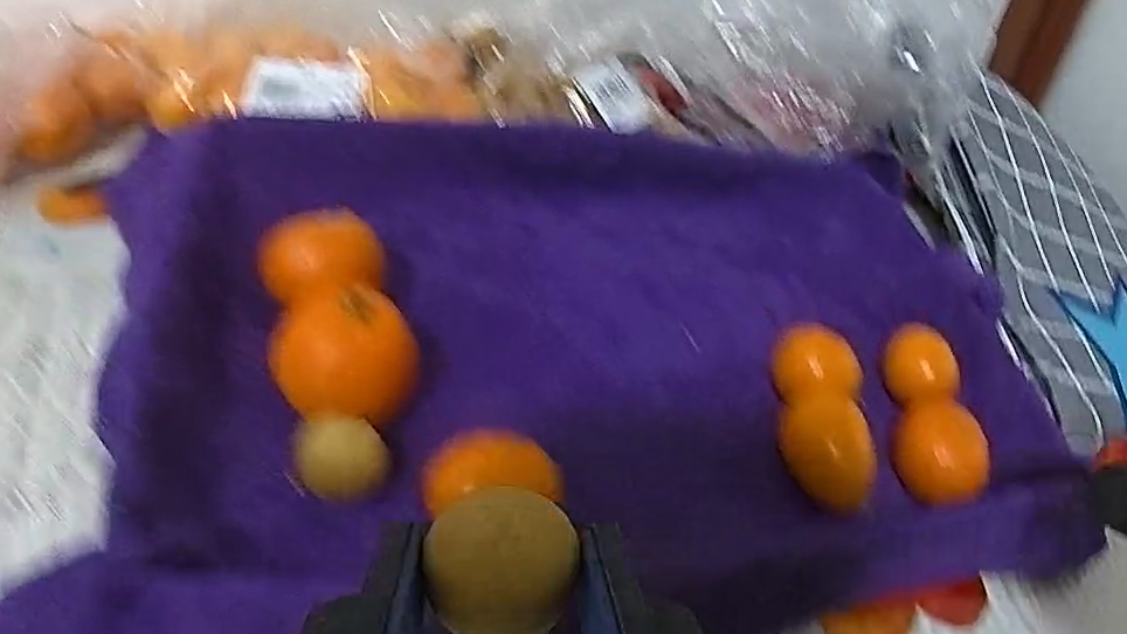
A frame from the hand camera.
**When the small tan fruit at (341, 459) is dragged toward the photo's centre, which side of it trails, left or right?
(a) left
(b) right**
a

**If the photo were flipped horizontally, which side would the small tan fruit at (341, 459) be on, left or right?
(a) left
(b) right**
b

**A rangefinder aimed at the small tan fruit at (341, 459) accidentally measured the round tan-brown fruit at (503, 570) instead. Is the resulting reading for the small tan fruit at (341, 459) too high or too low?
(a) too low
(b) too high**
a

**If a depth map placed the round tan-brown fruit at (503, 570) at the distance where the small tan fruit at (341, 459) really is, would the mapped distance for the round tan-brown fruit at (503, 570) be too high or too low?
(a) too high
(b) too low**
a

